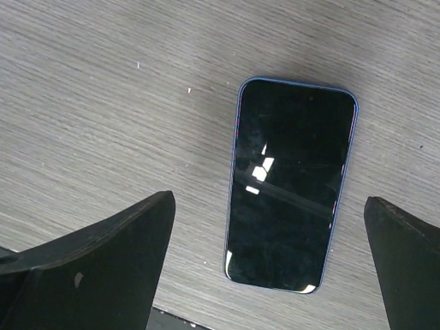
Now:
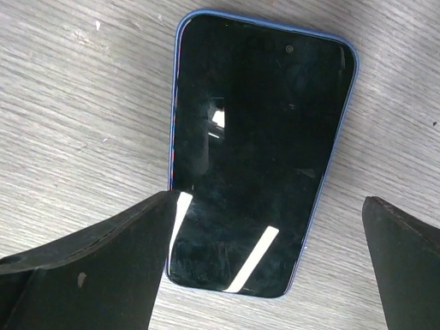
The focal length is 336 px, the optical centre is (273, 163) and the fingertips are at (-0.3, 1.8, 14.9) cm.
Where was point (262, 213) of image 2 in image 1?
[296, 217]
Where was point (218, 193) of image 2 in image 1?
[264, 201]
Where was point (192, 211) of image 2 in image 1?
[244, 216]
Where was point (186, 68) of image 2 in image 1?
[244, 113]
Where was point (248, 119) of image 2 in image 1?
[284, 147]
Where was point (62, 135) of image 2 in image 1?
[159, 162]
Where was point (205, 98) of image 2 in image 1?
[256, 133]
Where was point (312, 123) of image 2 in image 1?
[328, 147]
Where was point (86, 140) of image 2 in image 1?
[174, 166]
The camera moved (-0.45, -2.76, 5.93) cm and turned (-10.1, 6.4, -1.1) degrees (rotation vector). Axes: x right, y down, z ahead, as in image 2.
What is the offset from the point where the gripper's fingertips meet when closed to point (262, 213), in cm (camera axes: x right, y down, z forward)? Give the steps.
In image 1: (296, 217)
Lens distortion: small
Without the rotation = (296, 217) rotated by (10.1, -6.4, 1.1) degrees = (258, 157)
Parallax in y = 157 - 213 = -56 px
Pixels from centre = 157 - 163 = -6 px
Depth = (focal length * move down - pixels from centre * move ahead) / parallax = (336 * (-2.76) - (-6) * 5.93) / (-56) = (-927.36 - (-35.58)) / (-56) = -891.78 / (-56) = 15.9 cm
Right of the camera = (x - centre x) * depth / focal length = (262 - 273) * 15.9 / 336 = -0.5 cm
Down from the camera = (y - centre y) * depth / focal length = (213 - 163) * 15.9 / 336 = 2.4 cm
Offset = (right, down, depth) - fingertips = (-0.5, 2.4, 15.9) - (-0.3, 1.8, 14.9) = (-0.2, 0.6, 1.0) cm
Would the fingertips close on that exact spot? maybe
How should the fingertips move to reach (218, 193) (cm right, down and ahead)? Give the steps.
In image 1: (264, 201)
Lens distortion: small
Without the rotation = (264, 201) rotated by (10.1, -6.4, 1.1) degrees = (226, 141)
Parallax in y = 141 - 193 = -52 px
Pixels from centre = 141 - 163 = -22 px
Depth = (focal length * move down - pixels from centre * move ahead) / parallax = (336 * (-2.76) - (-22) * 5.93) / (-52) = (-927.36 - (-130.46)) / (-52) = -796.9 / (-52) = 15.3 cm
Right of the camera = (x - centre x) * depth / focal length = (218 - 273) * 15.3 / 336 = -2.5 cm
Down from the camera = (y - centre y) * depth / focal length = (193 - 163) * 15.3 / 336 = 1.4 cm
Offset = (right, down, depth) - fingertips = (-2.5, 1.4, 15.3) - (-0.3, 1.8, 14.9) = (-2.2, -0.4, 0.4) cm
Would the fingertips close on that exact spot? maybe
